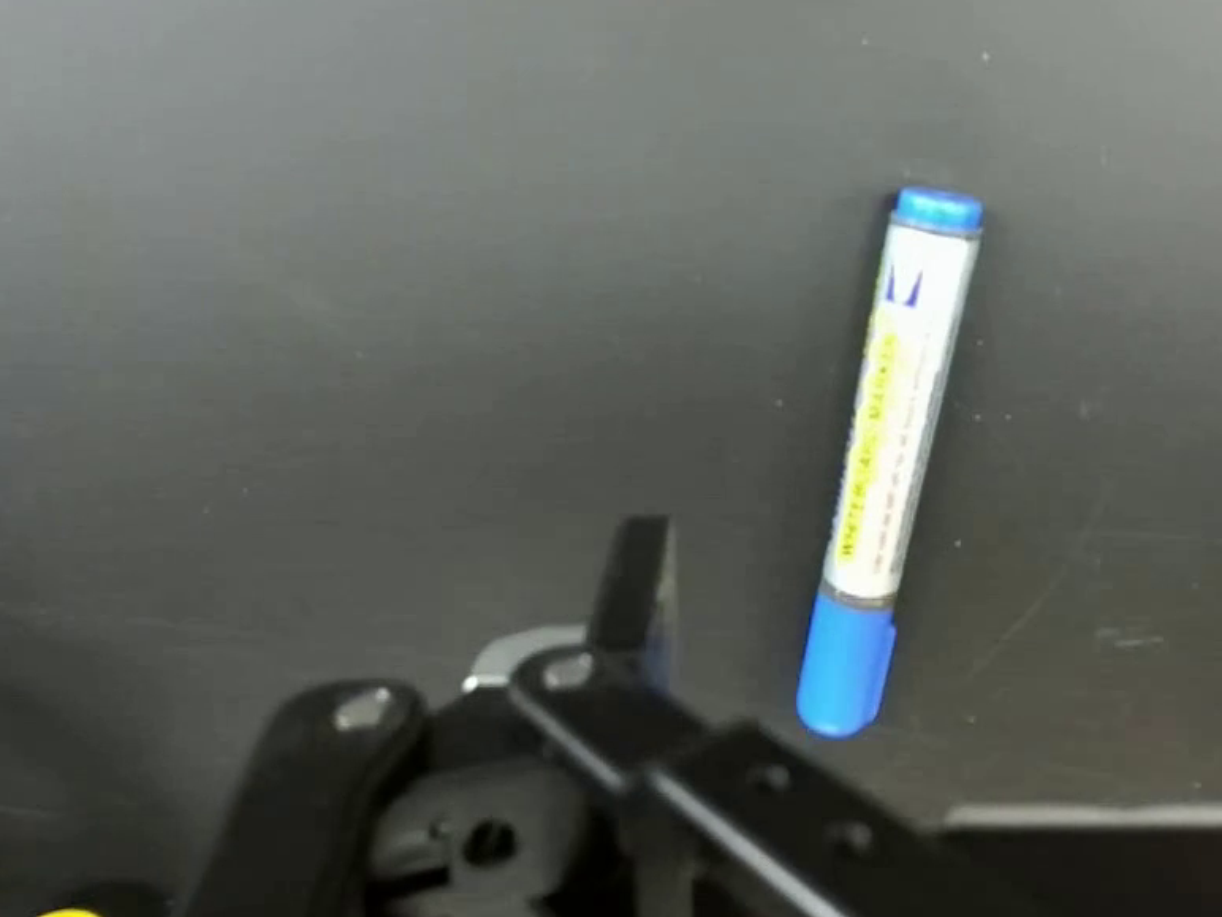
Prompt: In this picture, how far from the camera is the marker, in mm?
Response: ~233 mm

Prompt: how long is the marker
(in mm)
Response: ~127 mm

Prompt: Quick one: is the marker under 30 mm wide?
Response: Yes

